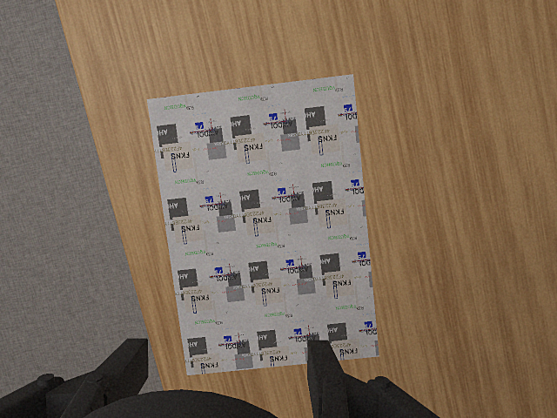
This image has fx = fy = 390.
Operator: Along the viewing direction, how far away is the spot at (439,359)? Answer in m. No need to be exact.
Robot: 0.42 metres
Operator: how much deeper in the frame is the spot at (36,210) than the spot at (239,332)
Answer in m. No need to be exact.
Robot: 0.67 metres
Operator: From the camera's point of view, is the spot at (110,352) or the spot at (104,85) farther away?
Robot: The spot at (110,352)
